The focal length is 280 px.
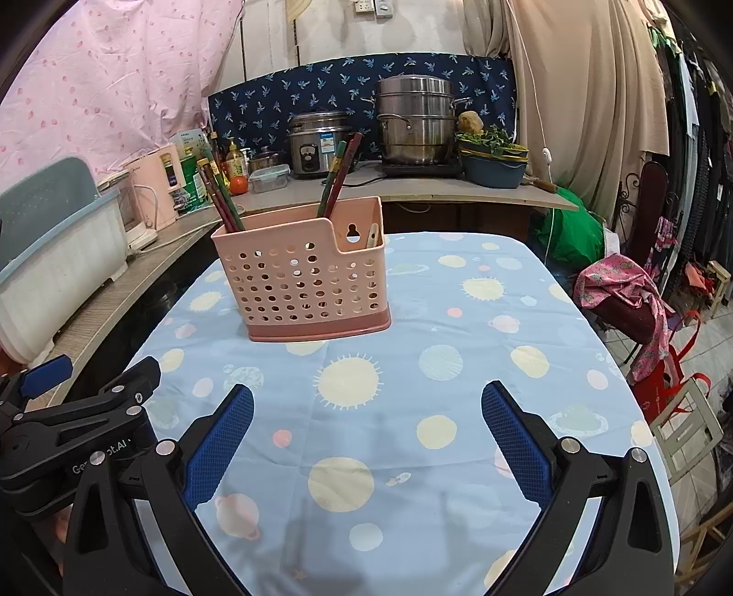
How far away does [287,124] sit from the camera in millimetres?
1083

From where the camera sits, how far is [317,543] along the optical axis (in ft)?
0.513

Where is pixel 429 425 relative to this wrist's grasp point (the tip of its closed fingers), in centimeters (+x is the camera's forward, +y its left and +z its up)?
(10.5, -5.3, -6.8)

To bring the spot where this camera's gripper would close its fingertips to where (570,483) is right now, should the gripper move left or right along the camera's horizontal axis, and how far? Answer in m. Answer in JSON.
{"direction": "right", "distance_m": 0.047}

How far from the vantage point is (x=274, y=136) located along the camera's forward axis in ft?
3.700

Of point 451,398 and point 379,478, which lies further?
point 451,398

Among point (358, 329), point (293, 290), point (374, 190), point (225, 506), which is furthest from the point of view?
point (374, 190)

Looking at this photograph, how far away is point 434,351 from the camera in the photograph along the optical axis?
0.303 m

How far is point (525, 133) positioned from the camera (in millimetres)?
907

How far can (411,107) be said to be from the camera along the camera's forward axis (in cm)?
73.2

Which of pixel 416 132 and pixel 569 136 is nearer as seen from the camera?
pixel 416 132

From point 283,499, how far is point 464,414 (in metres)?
0.176

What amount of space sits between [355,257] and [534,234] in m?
0.914

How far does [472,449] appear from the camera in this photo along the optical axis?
0.208 meters

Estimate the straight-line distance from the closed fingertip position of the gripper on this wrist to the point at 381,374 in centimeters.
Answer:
16.2

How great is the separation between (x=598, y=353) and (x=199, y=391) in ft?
1.595

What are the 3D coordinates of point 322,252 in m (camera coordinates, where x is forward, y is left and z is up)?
(0.279, 0.046, 0.055)

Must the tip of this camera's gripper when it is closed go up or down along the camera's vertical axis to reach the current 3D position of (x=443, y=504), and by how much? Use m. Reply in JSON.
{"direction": "down", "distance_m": 0.114}

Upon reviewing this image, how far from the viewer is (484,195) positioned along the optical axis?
2.365 ft

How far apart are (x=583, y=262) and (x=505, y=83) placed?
33.14 inches

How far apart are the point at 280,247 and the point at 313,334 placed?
117 mm

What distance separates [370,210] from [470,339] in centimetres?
18.8

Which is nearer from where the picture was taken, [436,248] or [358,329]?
[358,329]

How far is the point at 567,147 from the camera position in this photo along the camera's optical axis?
0.894 meters

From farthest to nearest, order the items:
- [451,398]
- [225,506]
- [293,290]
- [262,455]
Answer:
[293,290]
[451,398]
[262,455]
[225,506]

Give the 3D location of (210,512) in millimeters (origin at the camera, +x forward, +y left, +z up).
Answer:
(170, 137, -178)

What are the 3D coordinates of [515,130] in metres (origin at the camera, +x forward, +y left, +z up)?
(0.927, -0.634, 0.763)
